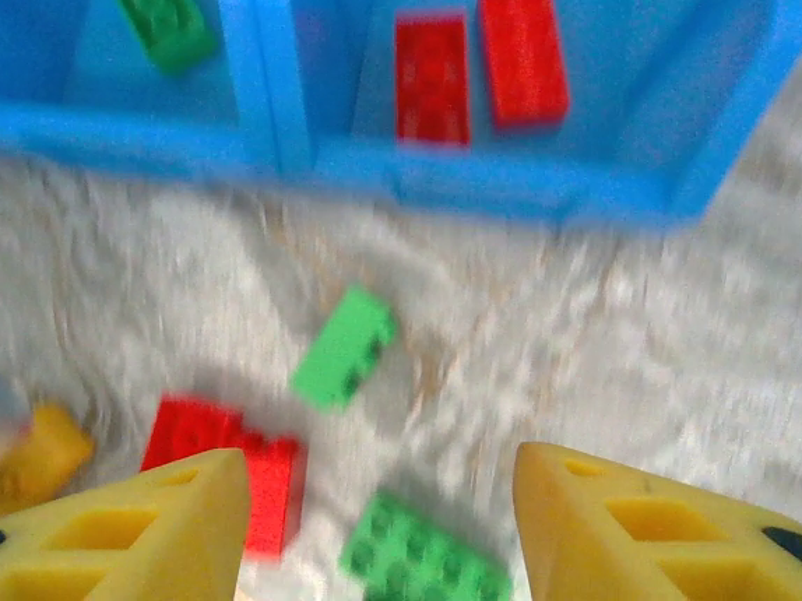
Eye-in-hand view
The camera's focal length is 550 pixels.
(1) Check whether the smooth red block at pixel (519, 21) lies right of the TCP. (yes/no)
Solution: yes
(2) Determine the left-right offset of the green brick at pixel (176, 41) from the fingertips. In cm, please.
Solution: Around 9.4 cm to the left.
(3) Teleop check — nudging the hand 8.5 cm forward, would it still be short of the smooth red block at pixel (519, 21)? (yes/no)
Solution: yes
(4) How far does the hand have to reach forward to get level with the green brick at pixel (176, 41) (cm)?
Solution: The green brick at pixel (176, 41): 20.7 cm.
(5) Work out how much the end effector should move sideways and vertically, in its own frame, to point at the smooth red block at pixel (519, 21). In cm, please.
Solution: Move 6.4 cm to the right and 6.7 cm up.
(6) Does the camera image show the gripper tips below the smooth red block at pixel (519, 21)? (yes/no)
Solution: Yes.
